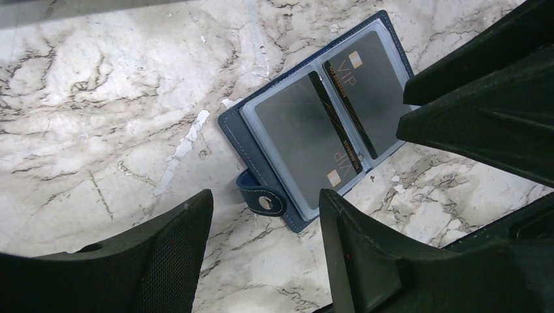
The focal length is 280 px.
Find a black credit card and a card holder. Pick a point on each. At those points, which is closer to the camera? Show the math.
Black credit card: at (358, 68), depth ≈ 21.1 cm
Card holder: at (262, 189), depth ≈ 16.5 cm
Depths: 16.5 < 21.1
Closer to the camera: card holder
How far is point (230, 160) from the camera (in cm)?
19.5
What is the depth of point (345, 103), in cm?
20.9
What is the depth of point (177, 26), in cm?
17.6
